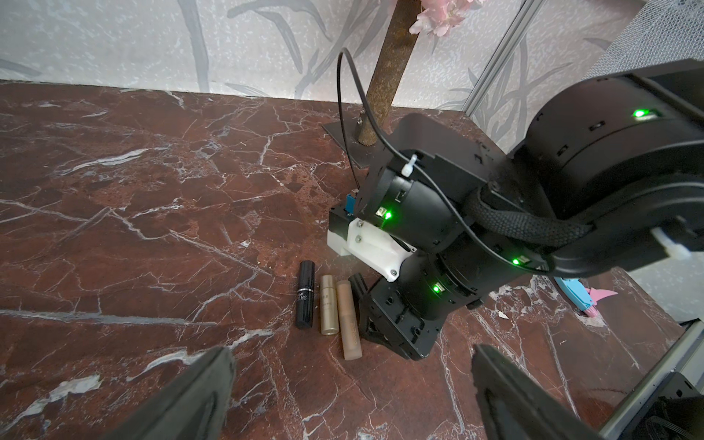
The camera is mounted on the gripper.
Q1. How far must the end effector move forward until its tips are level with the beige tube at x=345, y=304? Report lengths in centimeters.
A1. ~16.0 cm

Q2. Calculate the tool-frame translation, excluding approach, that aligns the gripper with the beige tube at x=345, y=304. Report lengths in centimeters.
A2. left by 0.5 cm, down by 13.4 cm

